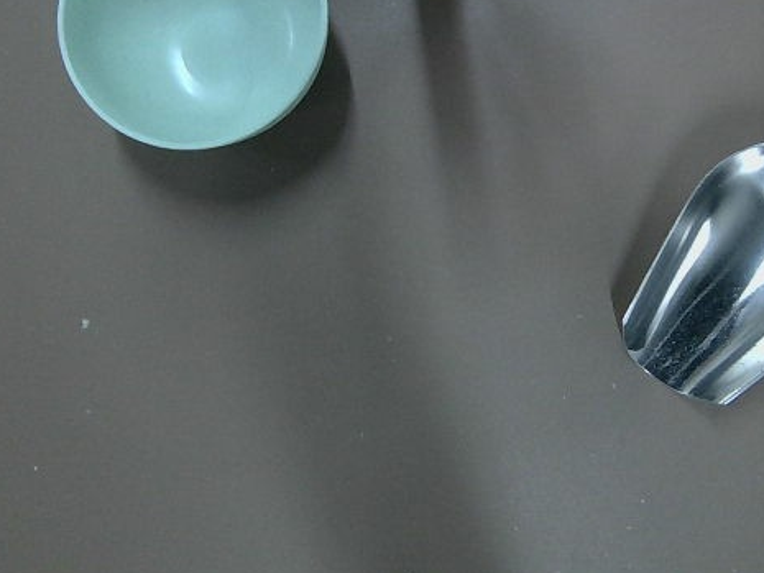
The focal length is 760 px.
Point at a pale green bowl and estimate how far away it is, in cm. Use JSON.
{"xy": [194, 0], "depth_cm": 42.1}
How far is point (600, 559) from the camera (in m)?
0.413
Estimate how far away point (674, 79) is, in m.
0.427
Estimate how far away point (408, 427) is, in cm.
41.9
